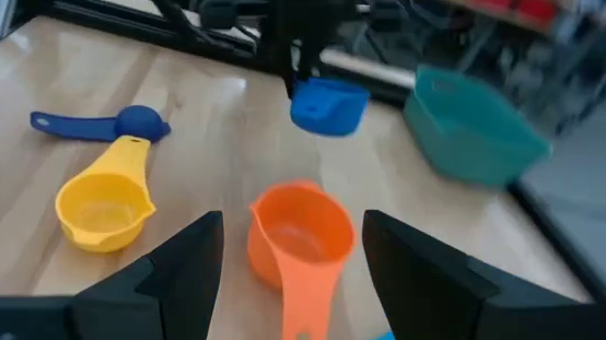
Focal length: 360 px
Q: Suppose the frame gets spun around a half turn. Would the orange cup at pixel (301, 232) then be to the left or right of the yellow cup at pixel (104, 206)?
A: Left.
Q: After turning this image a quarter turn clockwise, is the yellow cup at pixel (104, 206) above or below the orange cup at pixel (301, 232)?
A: Above.
